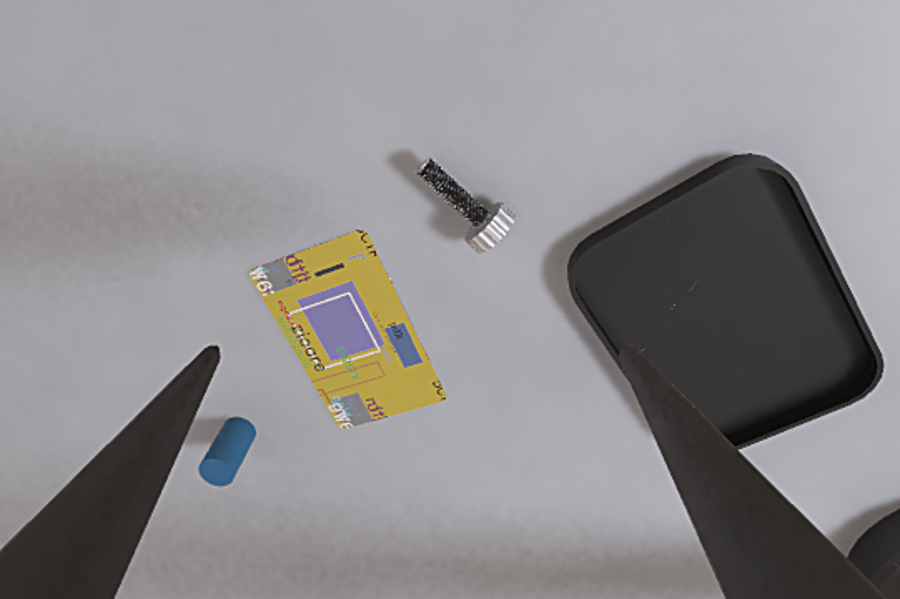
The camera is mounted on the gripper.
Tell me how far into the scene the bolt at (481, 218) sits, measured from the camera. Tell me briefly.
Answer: Roughly 226mm from the viewpoint.
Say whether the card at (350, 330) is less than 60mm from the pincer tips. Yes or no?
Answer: No
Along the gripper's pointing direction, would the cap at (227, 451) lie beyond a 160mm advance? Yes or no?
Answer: No
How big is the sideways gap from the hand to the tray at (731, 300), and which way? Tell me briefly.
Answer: Roughly 117mm right.
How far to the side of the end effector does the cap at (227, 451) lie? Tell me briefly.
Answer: 84mm left to line up with the cap at (227, 451).
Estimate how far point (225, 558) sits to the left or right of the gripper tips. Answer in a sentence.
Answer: It comes to 107mm left.
